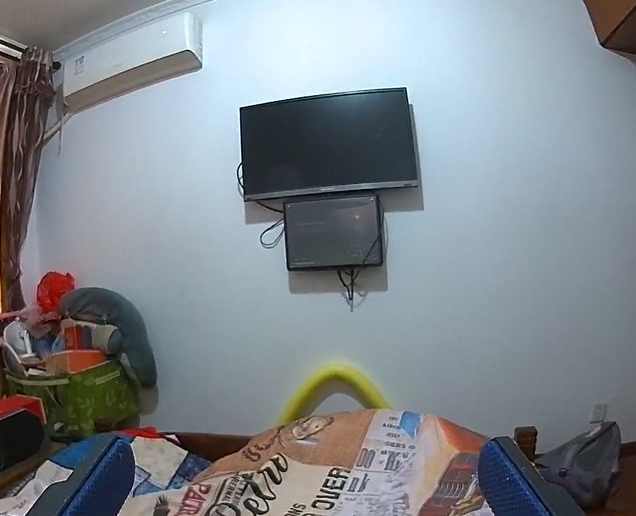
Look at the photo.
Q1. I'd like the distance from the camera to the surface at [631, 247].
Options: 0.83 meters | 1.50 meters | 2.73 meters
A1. 1.50 meters

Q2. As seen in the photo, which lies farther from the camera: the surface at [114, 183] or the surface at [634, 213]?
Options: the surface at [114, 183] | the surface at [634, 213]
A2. the surface at [114, 183]

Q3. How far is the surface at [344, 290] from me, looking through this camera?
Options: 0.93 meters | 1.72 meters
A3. 1.72 meters

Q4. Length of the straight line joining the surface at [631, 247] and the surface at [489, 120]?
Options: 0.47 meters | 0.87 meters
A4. 0.87 meters

